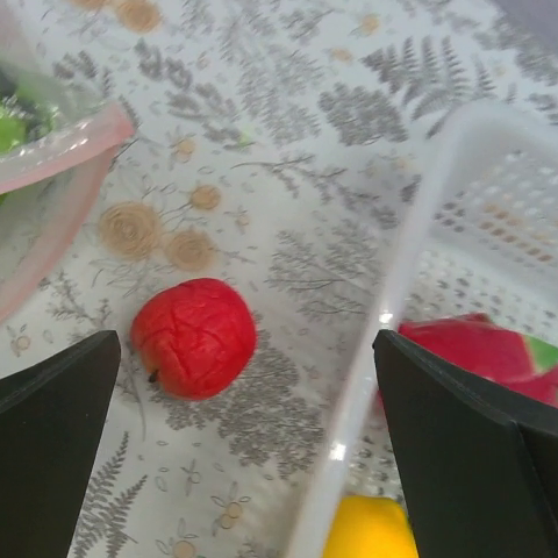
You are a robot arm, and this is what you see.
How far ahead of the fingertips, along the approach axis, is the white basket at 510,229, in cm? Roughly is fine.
About 15cm.
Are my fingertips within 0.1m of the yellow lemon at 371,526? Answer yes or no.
No.
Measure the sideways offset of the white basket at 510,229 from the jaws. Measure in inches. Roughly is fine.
Right: 7in.
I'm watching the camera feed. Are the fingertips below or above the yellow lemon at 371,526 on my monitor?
Above.
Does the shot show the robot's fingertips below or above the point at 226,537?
Above.
